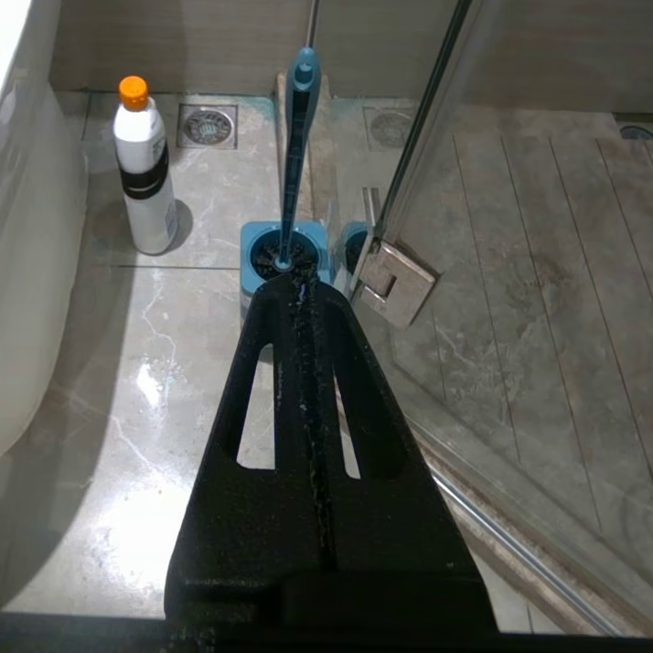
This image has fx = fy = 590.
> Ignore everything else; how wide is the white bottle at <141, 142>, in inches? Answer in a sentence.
The white bottle at <141, 142> measures 2.2 in across.
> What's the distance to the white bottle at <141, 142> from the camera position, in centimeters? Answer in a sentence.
The white bottle at <141, 142> has a depth from the camera of 63.4 cm.
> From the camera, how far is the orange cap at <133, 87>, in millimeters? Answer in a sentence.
The range from the camera to the orange cap at <133, 87> is 606 mm.
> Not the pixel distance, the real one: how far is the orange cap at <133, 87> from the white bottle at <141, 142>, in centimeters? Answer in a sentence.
The direct distance between the orange cap at <133, 87> and the white bottle at <141, 142> works out to 5.6 cm.
